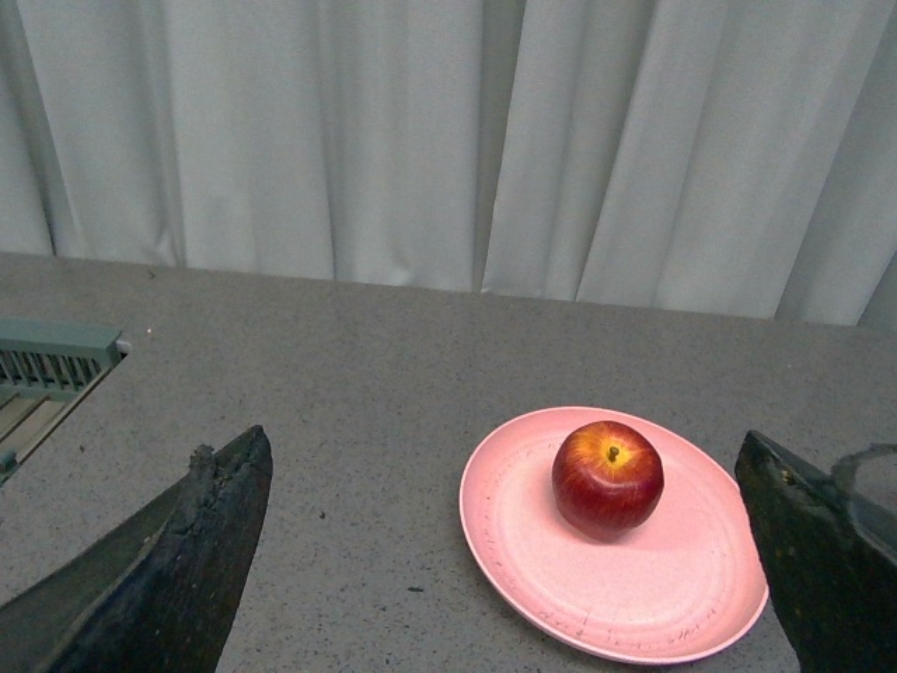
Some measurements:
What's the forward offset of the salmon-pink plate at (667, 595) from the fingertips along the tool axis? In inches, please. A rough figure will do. 7 in.
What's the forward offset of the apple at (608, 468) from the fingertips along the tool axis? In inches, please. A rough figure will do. 9 in.
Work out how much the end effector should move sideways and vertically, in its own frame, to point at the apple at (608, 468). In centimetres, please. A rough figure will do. 10 cm to the right, 21 cm down.
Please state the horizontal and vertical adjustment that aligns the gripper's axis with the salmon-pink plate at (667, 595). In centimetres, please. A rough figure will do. 14 cm to the right, 28 cm down.
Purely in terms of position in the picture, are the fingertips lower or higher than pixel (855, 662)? Higher.
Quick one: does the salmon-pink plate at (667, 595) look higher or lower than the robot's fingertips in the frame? Lower.
